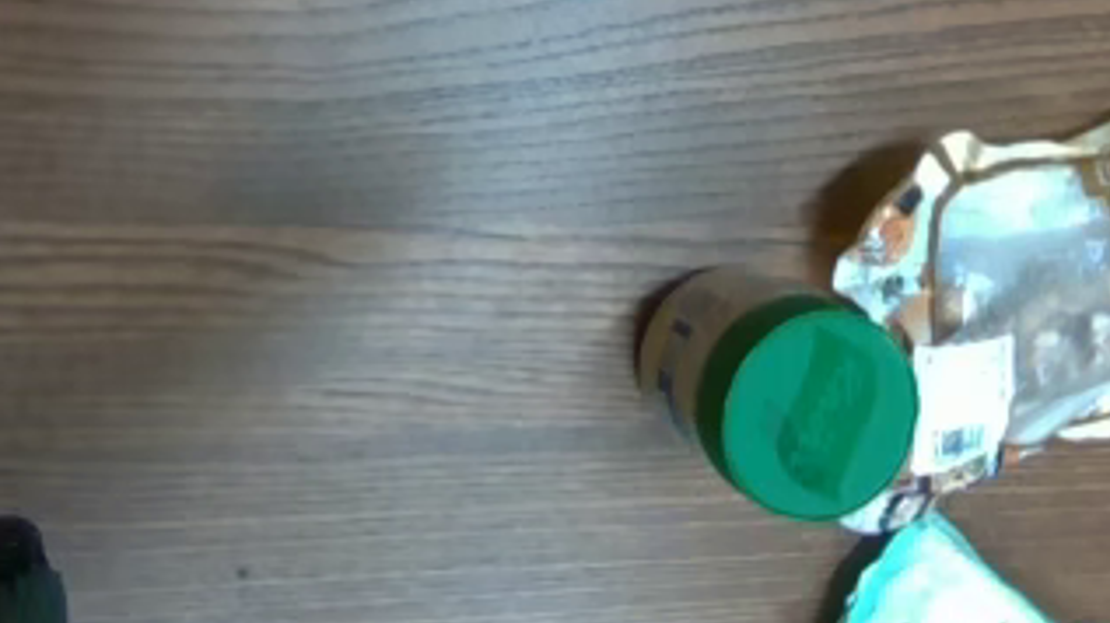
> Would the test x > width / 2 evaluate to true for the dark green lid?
yes
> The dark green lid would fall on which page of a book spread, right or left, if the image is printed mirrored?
left
